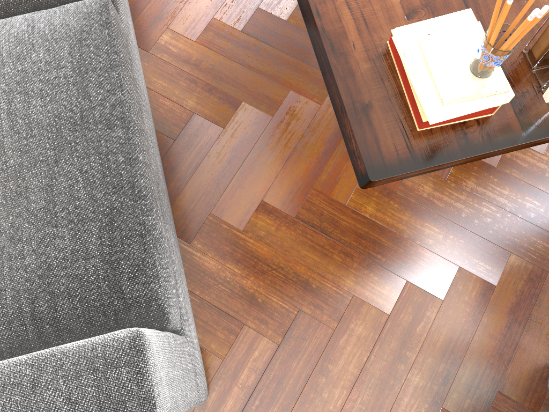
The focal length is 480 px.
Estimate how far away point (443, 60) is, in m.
0.92
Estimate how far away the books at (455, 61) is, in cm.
91.2
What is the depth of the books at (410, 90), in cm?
96.7
